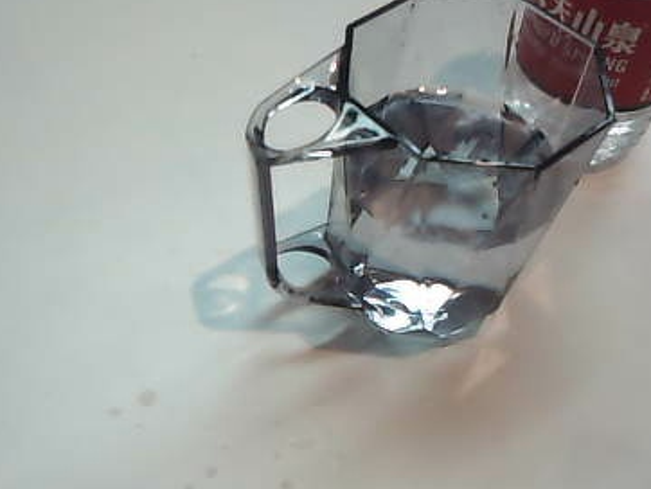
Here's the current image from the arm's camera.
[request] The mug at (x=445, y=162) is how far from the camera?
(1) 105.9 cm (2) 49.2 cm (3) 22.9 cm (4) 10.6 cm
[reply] 3
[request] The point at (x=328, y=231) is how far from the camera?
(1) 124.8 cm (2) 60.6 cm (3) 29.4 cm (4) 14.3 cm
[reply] 3
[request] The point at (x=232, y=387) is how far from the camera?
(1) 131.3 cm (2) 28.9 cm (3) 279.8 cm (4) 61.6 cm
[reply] 2
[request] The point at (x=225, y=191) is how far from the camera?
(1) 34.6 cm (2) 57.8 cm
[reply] 1
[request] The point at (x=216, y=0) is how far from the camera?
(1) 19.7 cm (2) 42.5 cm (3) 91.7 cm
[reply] 2
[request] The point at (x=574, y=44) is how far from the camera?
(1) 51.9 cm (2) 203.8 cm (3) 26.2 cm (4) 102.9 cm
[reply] 3
